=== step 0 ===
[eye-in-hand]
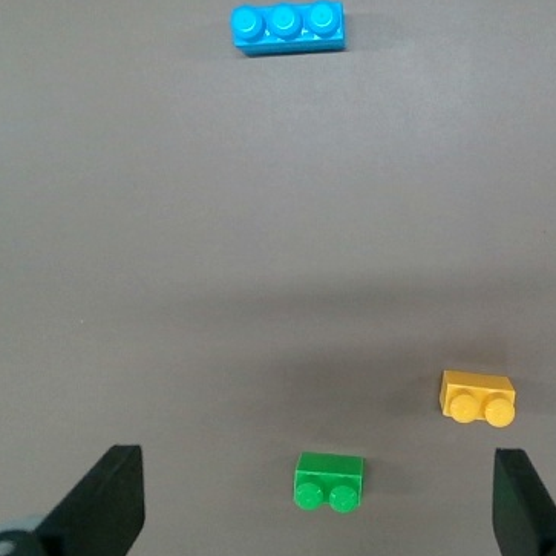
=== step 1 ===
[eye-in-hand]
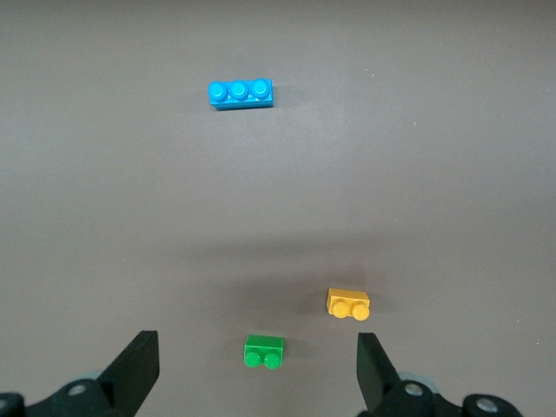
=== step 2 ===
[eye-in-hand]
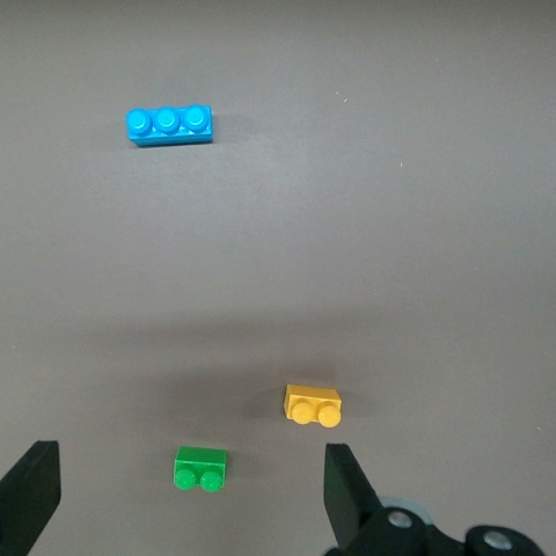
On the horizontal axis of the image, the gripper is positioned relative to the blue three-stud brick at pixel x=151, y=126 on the right.
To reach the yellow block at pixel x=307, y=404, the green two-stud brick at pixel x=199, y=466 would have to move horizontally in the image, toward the right.
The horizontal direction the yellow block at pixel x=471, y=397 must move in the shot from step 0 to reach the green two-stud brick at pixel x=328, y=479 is left.
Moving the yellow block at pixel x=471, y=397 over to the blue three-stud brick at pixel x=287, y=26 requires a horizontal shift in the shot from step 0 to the left.
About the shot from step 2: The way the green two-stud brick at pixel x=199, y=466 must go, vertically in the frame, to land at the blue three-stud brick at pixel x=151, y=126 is up.
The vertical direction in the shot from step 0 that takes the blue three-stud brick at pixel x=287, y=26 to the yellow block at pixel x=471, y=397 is down.
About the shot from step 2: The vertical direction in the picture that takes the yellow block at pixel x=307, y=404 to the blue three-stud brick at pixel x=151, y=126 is up.
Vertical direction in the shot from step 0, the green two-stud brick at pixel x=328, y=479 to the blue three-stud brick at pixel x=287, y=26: up.
